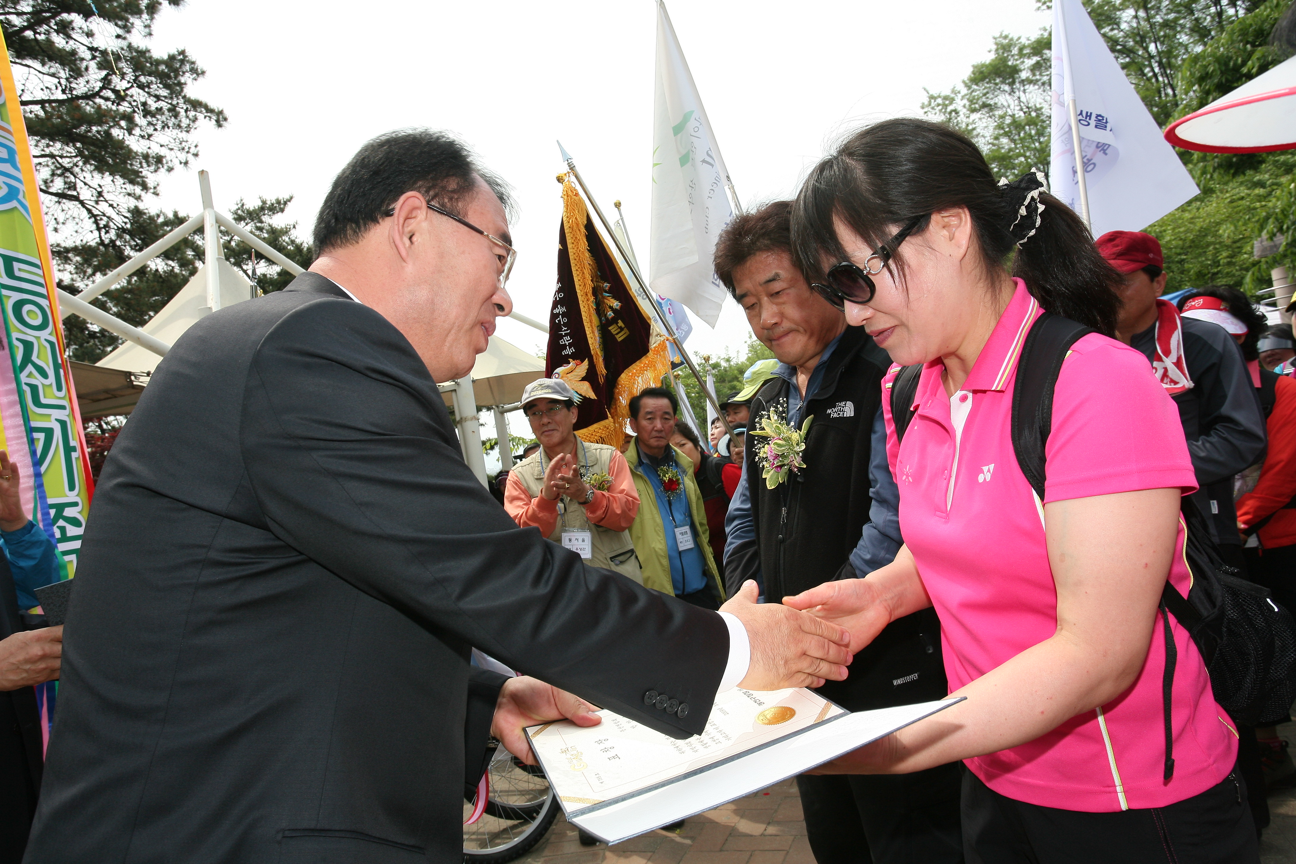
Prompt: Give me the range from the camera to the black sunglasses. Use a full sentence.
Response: The estimated depth of the black sunglasses from the camera is 87.5cm.

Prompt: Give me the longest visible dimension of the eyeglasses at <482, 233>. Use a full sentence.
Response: In real life, the eyeglasses at <482, 233> is about 14.3cm long.

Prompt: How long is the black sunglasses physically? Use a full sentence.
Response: The physical length of the black sunglasses comes to roughly 12.8cm.

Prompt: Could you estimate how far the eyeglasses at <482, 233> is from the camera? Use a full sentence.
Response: Relative to the camera, the eyeglasses at <482, 233> sits at a depth of 93.0cm.

